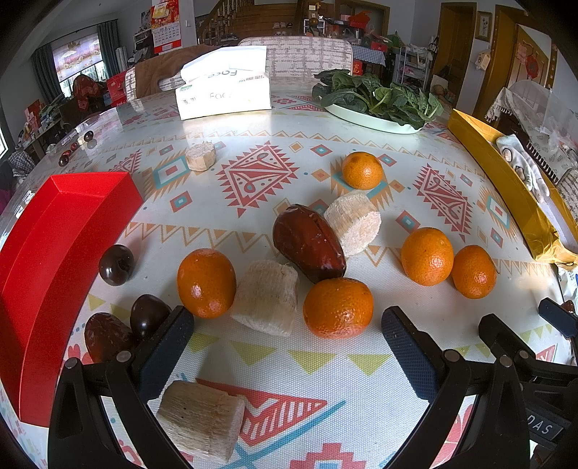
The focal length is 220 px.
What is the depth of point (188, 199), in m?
0.16
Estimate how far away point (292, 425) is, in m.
0.08
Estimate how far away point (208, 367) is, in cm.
9.4
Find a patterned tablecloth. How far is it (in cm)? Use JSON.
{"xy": [318, 367], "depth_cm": 9.5}
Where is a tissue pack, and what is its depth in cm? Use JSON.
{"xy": [224, 90], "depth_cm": 23.8}
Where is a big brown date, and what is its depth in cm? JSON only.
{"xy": [307, 242], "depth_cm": 10.8}
